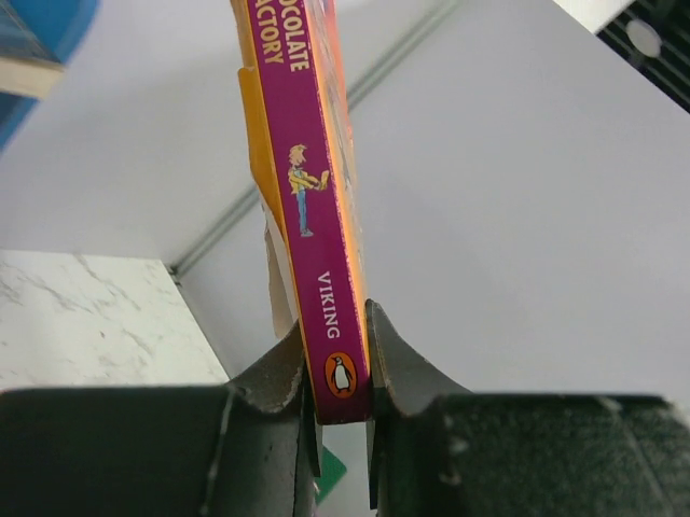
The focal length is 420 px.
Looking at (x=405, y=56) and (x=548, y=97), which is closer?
(x=548, y=97)

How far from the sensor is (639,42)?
7.690ft

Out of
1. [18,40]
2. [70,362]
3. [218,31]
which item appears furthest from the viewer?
[70,362]

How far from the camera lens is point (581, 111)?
2.339ft

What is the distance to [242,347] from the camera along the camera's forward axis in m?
0.95

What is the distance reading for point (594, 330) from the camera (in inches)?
27.26

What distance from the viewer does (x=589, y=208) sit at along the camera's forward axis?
0.70 metres

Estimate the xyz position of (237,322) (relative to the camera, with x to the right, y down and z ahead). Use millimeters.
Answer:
(-257, 141, 955)

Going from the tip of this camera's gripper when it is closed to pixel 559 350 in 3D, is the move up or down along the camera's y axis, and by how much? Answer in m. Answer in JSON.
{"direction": "down", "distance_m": 0.134}

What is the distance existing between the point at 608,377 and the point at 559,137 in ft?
1.35

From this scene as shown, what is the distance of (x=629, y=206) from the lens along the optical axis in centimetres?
68.1

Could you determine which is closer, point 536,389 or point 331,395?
point 331,395

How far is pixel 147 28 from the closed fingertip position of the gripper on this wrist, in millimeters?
535

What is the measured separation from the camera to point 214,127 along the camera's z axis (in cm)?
71.9

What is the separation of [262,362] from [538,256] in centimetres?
72.3

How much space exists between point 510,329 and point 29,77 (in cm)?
71.8

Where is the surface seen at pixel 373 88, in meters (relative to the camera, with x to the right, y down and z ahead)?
(0.045, -0.348, 0.854)

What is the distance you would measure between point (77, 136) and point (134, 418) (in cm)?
67.6

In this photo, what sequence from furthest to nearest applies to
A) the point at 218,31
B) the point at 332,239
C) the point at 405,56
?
the point at 405,56, the point at 218,31, the point at 332,239

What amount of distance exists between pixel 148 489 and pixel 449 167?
811mm

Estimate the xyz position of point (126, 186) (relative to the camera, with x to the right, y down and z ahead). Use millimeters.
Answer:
(-380, -124, 709)

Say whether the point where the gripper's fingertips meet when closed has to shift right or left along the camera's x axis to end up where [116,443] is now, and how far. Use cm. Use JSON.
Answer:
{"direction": "left", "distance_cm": 1.6}

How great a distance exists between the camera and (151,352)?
752mm

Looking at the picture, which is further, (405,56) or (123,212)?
(405,56)

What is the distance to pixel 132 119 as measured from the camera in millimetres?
606

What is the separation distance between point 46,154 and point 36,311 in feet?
0.78

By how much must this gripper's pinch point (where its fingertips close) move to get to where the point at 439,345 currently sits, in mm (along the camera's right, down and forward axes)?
(165, 139, 636)
